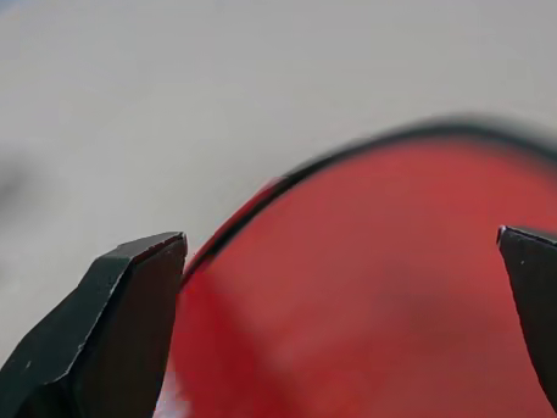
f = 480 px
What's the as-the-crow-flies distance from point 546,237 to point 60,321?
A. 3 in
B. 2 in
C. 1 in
A
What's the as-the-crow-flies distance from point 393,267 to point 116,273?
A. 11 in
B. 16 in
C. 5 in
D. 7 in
C
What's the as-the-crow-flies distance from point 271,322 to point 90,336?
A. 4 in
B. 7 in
A
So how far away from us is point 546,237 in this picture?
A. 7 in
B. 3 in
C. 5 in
B
